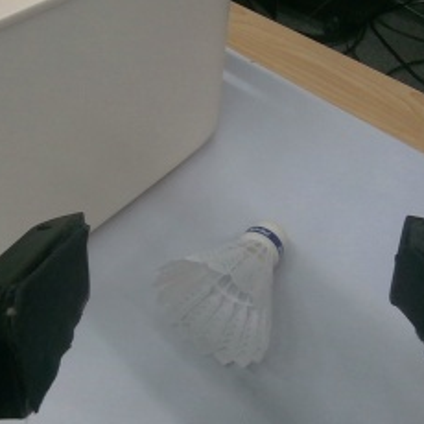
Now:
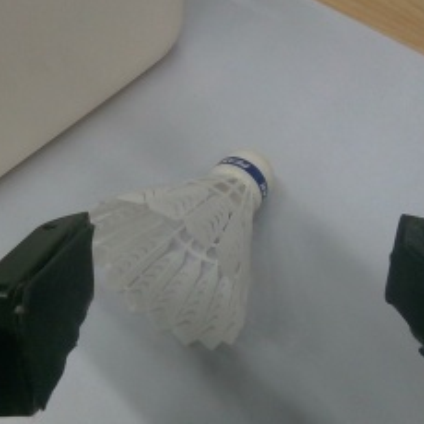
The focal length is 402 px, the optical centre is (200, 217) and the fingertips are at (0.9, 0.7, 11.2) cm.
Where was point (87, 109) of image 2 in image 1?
[144, 191]
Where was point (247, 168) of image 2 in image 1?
[269, 235]
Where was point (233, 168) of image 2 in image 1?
[258, 235]
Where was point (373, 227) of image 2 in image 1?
[370, 281]
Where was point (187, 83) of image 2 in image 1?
[221, 168]
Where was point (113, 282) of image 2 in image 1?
[170, 317]
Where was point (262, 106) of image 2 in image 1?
[279, 185]
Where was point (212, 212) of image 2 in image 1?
[244, 267]
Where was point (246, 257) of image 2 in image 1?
[269, 300]
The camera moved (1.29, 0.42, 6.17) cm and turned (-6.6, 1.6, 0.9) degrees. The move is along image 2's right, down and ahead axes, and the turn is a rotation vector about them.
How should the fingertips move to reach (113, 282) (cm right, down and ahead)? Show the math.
Same point in image 1: (170, 317)
Lens distortion: small
Corrected for the turn = (170, 317) rotated by (6.6, -1.6, -0.9) degrees = (161, 270)
Shift in x = 161 - 113 = 48 px
Pixels from centre = 161 - 200 = -39 px
Depth = (focal length × move right - pixels from centre × move ahead) / shift = (402 × 1.29 - (-39) × 6.17) / 48 = (518.58 - (-240.63)) / 48 = 759.21 / 48 = 15.8 cm
Right of the camera = (x - centre x) × depth / focal length = (113 - 200) × 15.8 / 402 = -3.4 cm
Down from the camera = (y - centre y) × depth / focal length = (282 - 217) × 15.8 / 402 = 2.6 cm
Offset = (right, down, depth) - fingertips = (-3.4, 2.6, 15.8) - (0.9, 0.7, 11.2) = (-4.3, 1.9, 4.6) cm
Between the fingers? no
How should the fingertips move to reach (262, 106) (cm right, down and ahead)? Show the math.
Same point in image 1: (279, 185)
Lens distortion: small
Corrected for the turn = (279, 185) rotated by (6.6, -1.6, -0.9) degrees = (268, 137)
Shift in y = 137 - 106 = 31 px
Pixels from centre = 137 - 217 = -80 px
Depth = (focal length × move down - pixels from centre × move ahead) / shift = (402 × 0.42 - (-80) × 6.17) / 31 = (168.84 - (-493.6)) / 31 = 662.44 / 31 = 21.4 cm
Right of the camera = (x - centre x) × depth / focal length = (262 - 200) × 21.4 / 402 = 3.3 cm
Down from the camera = (y - centre y) × depth / focal length = (106 - 217) × 21.4 / 402 = -5.9 cm
Offset = (right, down, depth) - fingertips = (3.3, -5.9, 21.4) - (0.9, 0.7, 11.2) = (2.4, -6.6, 10.2) cm
Between the fingers? no
